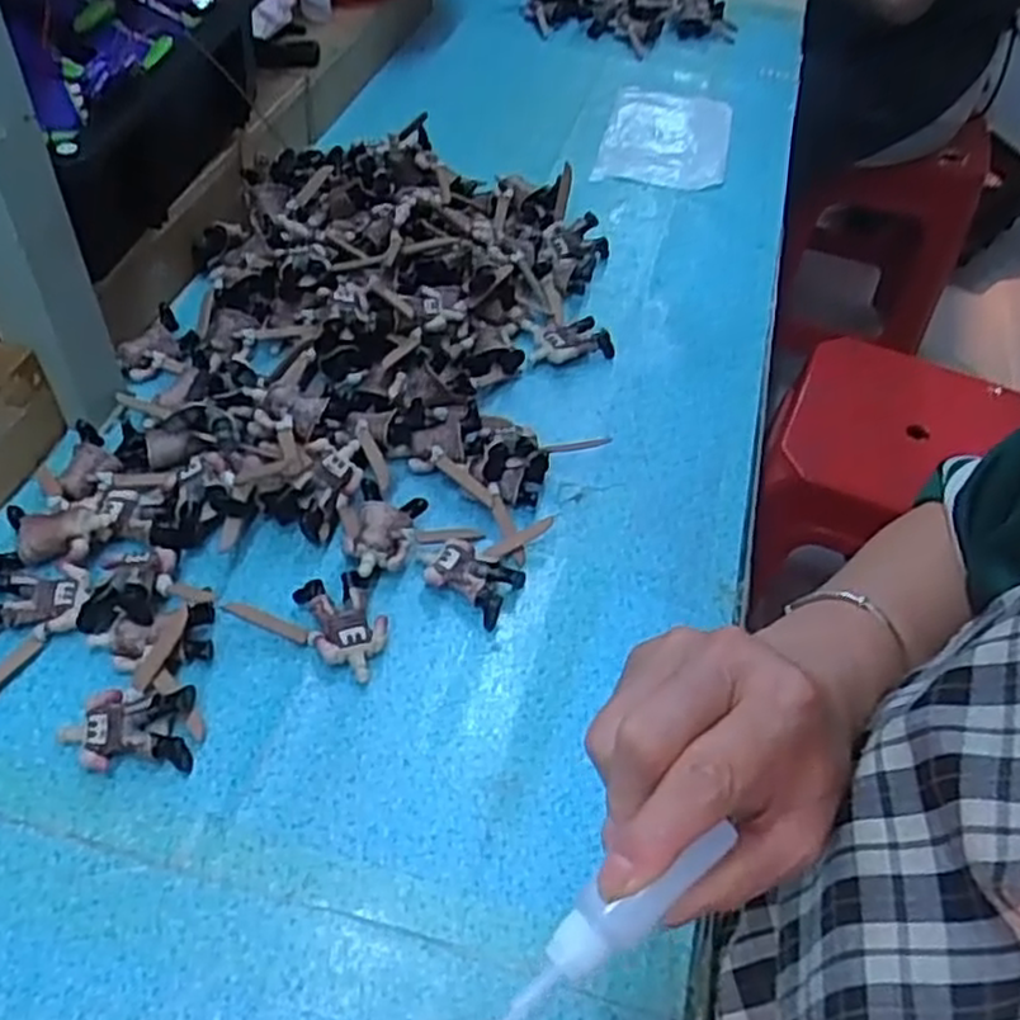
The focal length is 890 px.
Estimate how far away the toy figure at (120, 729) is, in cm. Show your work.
Endpoints: (59, 738), (185, 741)
Real span ~ 5.8 cm
Apparent span = sqrt((185 - 59)**2 + (741 - 738)**2) = 126 px
Depth = focal length * real span / apparent span = 890 * 5.8 / 126 = 41.0 cm
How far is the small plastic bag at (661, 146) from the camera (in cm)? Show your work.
Endpoints: (603, 134), (728, 149)
Real span ~ 12.4 cm
Apparent span = sqrt((728 - 603)**2 + (149 - 134)**2) = 126 px
Depth = focal length * real span / apparent span = 890 * 12.4 / 126 = 87.6 cm
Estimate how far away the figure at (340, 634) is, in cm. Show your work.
Endpoints: (355, 572), (356, 681)
Real span ~ 5.6 cm
Apparent span = sqrt((356 - 355)**2 + (681 - 572)**2) = 109 px
Depth = focal length * real span / apparent span = 890 * 5.6 / 109 = 45.7 cm
